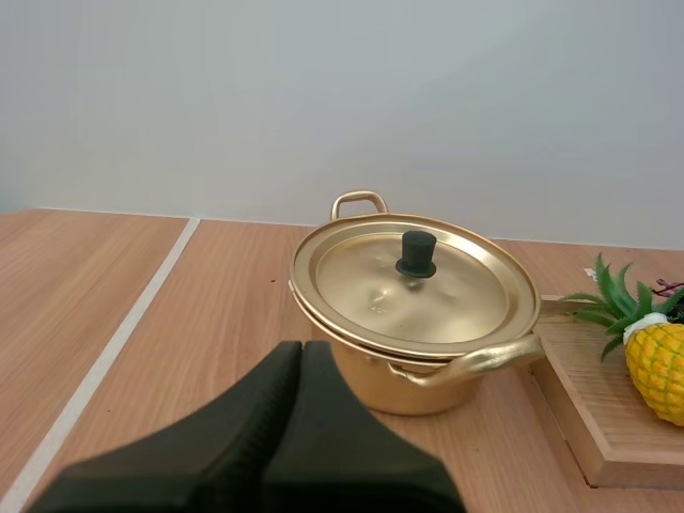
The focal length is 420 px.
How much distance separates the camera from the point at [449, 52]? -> roughly 399 millimeters
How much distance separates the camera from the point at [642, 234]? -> roughly 508 millimeters
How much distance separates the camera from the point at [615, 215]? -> roughly 495 millimeters
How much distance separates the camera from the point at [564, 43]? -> roughly 395 millimeters
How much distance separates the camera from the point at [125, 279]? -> roughly 379 millimeters
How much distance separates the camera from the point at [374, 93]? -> roughly 418 millimeters
